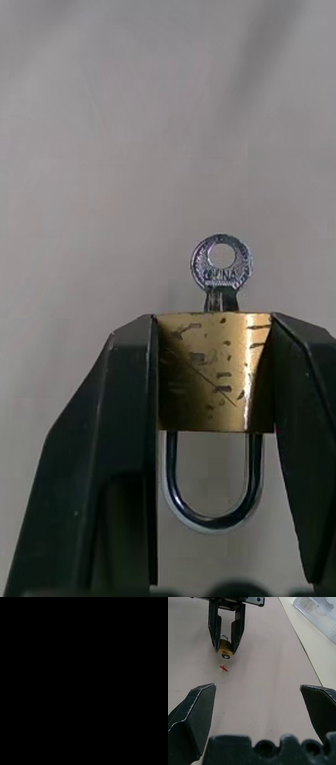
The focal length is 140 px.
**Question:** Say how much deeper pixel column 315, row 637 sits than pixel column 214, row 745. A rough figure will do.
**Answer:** 34 cm

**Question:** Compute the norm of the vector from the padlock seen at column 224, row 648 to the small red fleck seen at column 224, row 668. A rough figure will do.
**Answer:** 4 cm

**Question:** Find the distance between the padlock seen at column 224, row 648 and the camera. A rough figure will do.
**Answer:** 20 cm

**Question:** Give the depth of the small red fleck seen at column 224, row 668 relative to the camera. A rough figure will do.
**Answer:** 23 cm

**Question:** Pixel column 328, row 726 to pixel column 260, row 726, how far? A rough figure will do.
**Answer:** 14 cm

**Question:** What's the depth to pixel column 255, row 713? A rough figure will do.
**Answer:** 21 cm

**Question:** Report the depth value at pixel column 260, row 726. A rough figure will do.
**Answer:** 21 cm

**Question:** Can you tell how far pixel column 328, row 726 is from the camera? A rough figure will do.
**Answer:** 7 cm

